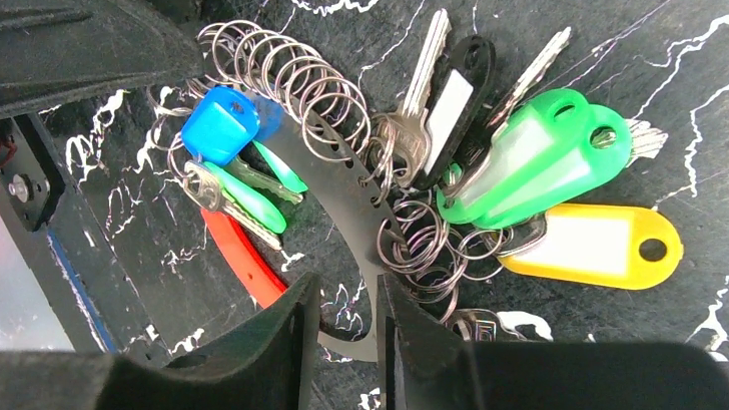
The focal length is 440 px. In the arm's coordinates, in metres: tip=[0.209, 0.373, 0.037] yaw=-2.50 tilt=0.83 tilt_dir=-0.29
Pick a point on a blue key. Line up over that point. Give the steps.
Blue key: at (221, 125)
Where the gripper would land: (363, 271)
Offset right in the picture ≈ -0.053 m
Offset up in the picture ≈ 0.052 m
Picture right, in the arm's axes = (cos(yaw), sin(yaw)) = (cos(-2.50), sin(-2.50)) = (-0.801, -0.598)
Picture up, in the arm's axes = (-sin(yaw), cos(yaw)) = (0.598, -0.801)
Move = offset right * picture right + offset up * picture up = -0.053 * (-0.801, -0.598) + 0.052 * (0.598, -0.801) = (0.074, -0.010) m
New position = tip + move = (0.209, 0.373) + (0.074, -0.010) = (0.283, 0.363) m
Length of the move = sqrt(0.074^2 + (-0.010)^2) = 0.075 m
Lined up already (within 0.02 m)? 0.075 >= 0.02, so no
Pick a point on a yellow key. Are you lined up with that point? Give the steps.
Yellow key: at (610, 246)
Where the gripper would land: (363, 271)
Offset right in the picture ≈ 0.078 m
Offset up in the picture ≈ 0.021 m
Picture right, in the arm's axes = (cos(yaw), sin(yaw)) = (cos(-2.50), sin(-2.50)) = (-0.801, -0.598)
Picture up, in the arm's axes = (-sin(yaw), cos(yaw)) = (0.598, -0.801)
Move = offset right * picture right + offset up * picture up = 0.078 * (-0.801, -0.598) + 0.021 * (0.598, -0.801) = (-0.050, -0.063) m
New position = tip + move = (0.209, 0.373) + (-0.050, -0.063) = (0.159, 0.310) m
Length of the move = sqrt((-0.050)^2 + (-0.063)^2) = 0.080 m
Lined up (within 0.02 m)? 0.080 >= 0.02, so no
